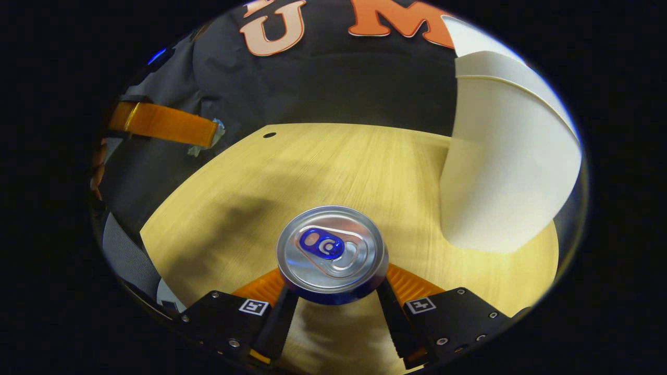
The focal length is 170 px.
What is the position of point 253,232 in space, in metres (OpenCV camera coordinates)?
(-0.134, 0.074, 0.245)

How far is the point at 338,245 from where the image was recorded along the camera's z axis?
89 mm

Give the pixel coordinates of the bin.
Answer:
(505, 172)

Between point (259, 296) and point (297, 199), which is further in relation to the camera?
point (297, 199)

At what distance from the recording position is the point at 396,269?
4.51 inches

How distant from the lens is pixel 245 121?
1.929ft

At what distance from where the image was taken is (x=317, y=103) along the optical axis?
49.3cm

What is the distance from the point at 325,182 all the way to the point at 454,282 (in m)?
0.297

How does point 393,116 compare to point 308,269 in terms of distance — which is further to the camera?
point 393,116

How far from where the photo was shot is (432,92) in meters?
0.323

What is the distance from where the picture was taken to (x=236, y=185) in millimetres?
343

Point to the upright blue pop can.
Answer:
(331, 252)

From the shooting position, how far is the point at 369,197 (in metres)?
0.280

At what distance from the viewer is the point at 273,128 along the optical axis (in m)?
0.585

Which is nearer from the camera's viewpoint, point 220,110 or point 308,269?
point 308,269

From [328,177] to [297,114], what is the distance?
0.393 meters

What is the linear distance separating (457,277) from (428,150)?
0.354m

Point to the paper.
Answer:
[195, 150]

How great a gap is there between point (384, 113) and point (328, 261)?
1.702ft

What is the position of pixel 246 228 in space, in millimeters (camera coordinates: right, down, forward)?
(-151, 71, 250)
